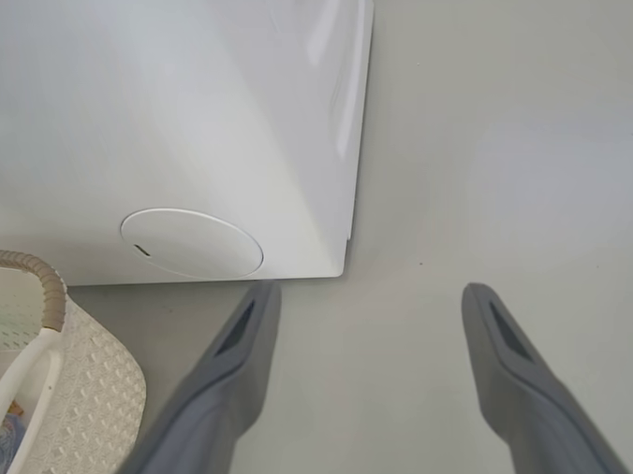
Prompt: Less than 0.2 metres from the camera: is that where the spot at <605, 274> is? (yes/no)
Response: no

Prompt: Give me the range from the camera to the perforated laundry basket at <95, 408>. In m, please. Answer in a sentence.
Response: I'd say 0.323 metres.

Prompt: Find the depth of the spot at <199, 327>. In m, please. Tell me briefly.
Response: Estimated at 0.423 metres.

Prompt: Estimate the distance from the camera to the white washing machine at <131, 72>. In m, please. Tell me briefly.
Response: 0.228 metres or so.

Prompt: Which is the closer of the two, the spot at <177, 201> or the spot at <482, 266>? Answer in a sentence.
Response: The spot at <177, 201> is the nearer one.

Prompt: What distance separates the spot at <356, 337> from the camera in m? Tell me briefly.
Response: About 0.380 metres.

